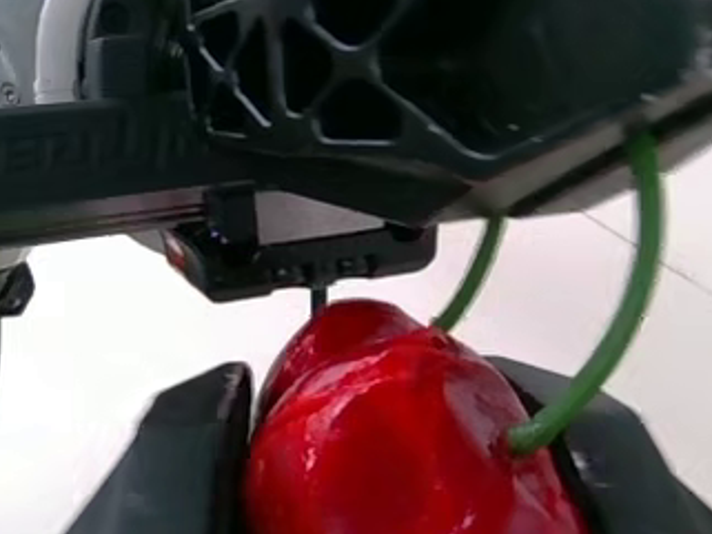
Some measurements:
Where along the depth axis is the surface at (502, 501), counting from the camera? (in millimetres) Approximately 64 millimetres
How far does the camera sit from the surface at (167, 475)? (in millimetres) Approximately 66 millimetres
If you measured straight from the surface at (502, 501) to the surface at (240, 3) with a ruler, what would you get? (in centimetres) Approximately 5.1 centimetres
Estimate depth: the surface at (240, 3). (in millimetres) Approximately 83 millimetres
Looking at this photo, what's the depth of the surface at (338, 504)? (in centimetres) Approximately 6.6 centimetres
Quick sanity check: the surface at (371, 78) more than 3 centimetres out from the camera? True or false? True
